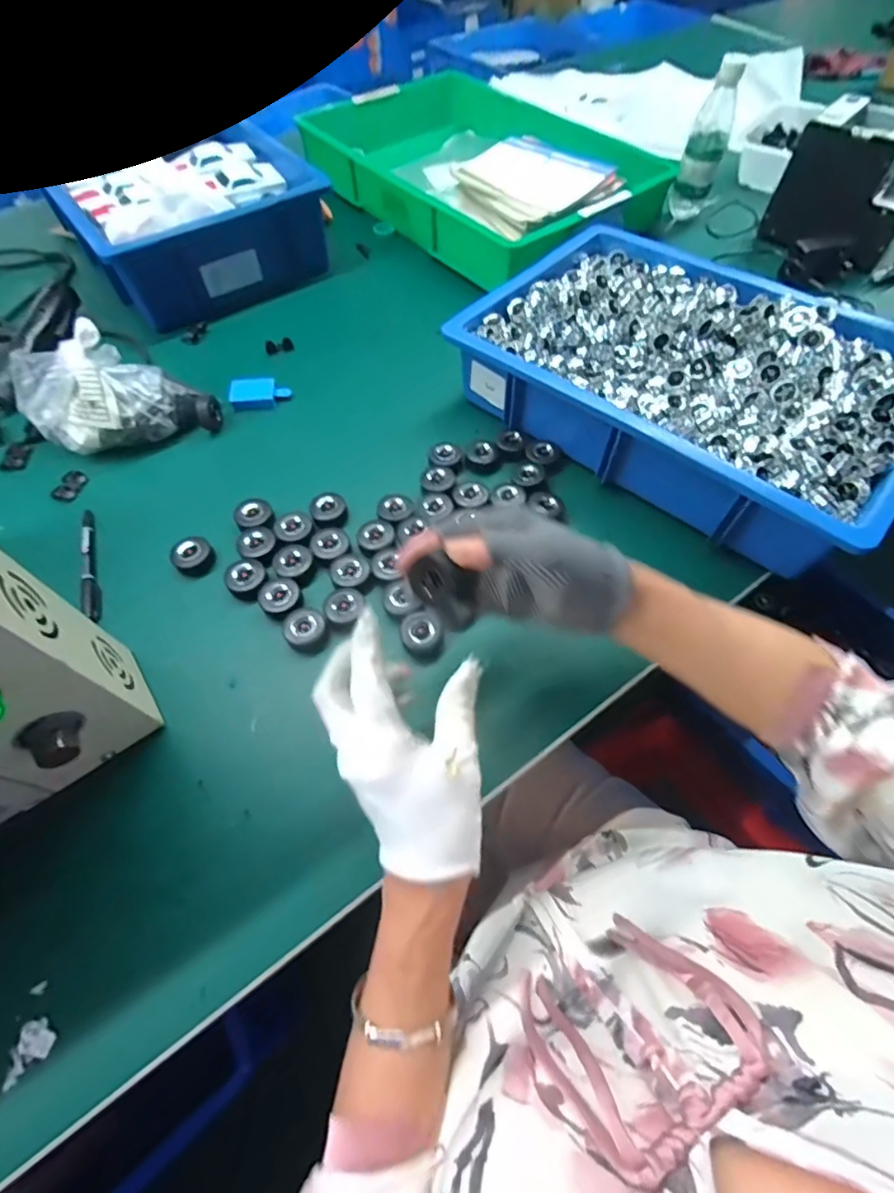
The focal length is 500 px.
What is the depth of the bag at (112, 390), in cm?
55.0
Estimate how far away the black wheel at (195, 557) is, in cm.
48.9
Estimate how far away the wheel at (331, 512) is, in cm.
51.7
